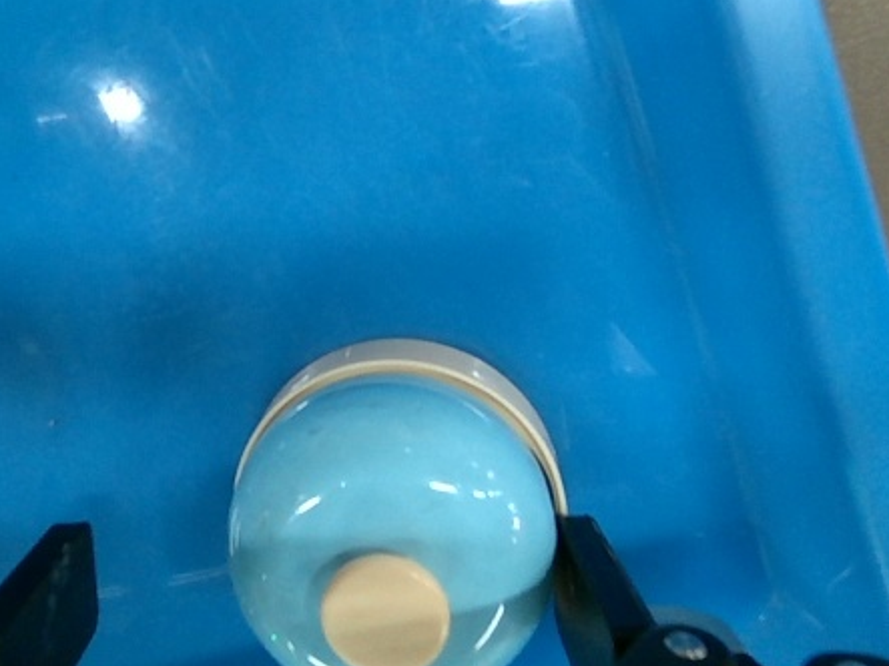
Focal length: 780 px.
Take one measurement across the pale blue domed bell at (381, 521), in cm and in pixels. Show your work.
Physical size ≈ 5.6 cm
Edges: (235, 495), (553, 552)
Size in pixels = sqrt((553 - 235)^2 + (552 - 495)^2) = 323 px
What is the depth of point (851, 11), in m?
0.14
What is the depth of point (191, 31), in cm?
14.8
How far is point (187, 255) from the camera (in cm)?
15.6
